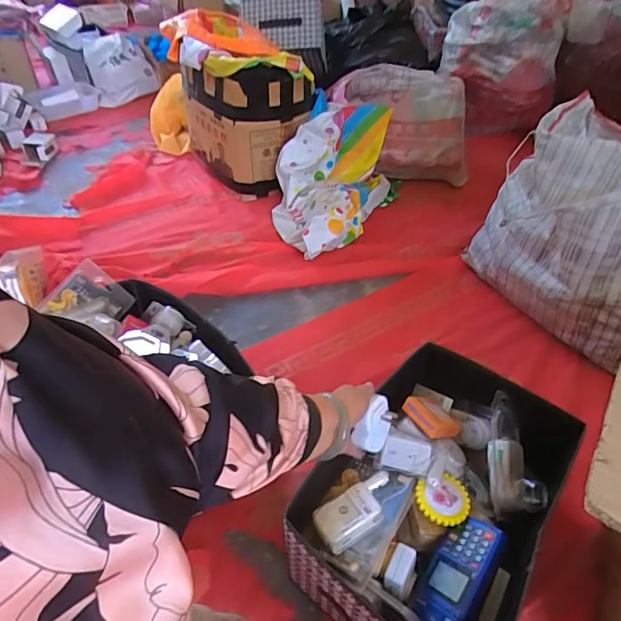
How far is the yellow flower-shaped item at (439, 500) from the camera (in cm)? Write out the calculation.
Edges: (414, 501), (471, 501)
Real span: about 8.0 cm
Span in the image = 471 - 414 = 57 px
Focal length: about 460 px
Distance = focal length * real span / span in the image = 460 * 8.0 / 57 = 64.6 cm
